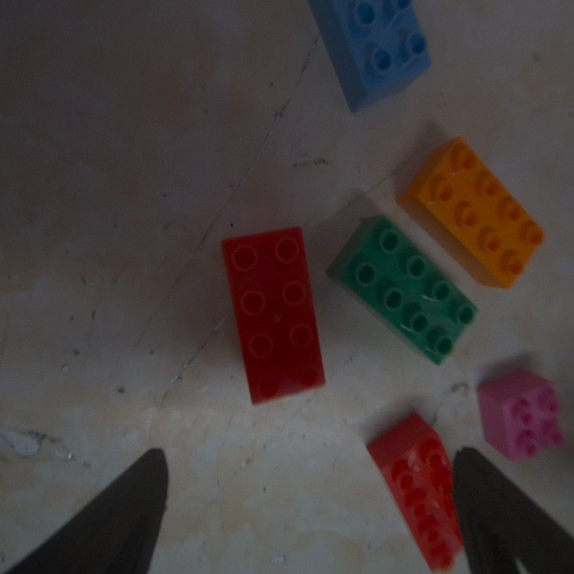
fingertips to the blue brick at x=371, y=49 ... Right: 2 centimeters, up: 11 centimeters, forward: 9 centimeters
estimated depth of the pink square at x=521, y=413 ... 16 centimeters
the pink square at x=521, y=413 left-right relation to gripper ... Right
